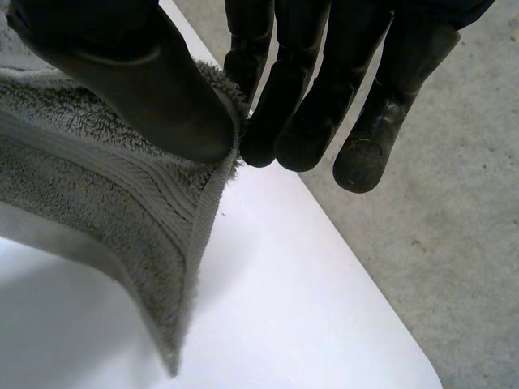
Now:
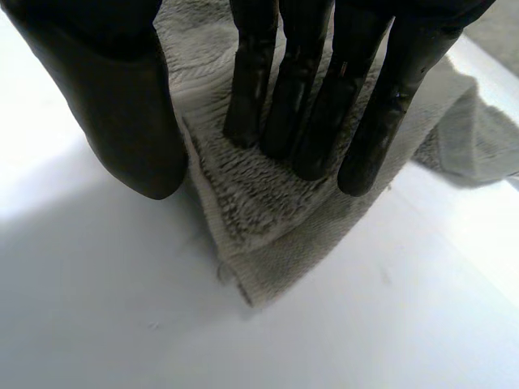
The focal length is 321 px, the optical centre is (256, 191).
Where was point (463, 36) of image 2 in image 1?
[307, 190]
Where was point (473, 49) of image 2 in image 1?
[311, 207]
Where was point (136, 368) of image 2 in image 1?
out of view
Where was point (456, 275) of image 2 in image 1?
out of view
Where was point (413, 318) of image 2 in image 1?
out of view
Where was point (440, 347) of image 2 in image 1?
out of view
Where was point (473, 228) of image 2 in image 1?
out of view
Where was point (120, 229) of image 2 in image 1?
out of view
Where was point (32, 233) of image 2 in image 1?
out of view
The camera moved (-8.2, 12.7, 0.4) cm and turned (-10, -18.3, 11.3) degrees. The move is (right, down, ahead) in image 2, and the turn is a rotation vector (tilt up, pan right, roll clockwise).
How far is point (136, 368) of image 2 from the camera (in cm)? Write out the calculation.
In image 1: out of view, so can't triangulate
Depth by eye ~ 9.4 cm
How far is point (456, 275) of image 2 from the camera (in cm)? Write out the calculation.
In image 1: out of view, so can't triangulate
Depth by eye ~ 14.9 cm
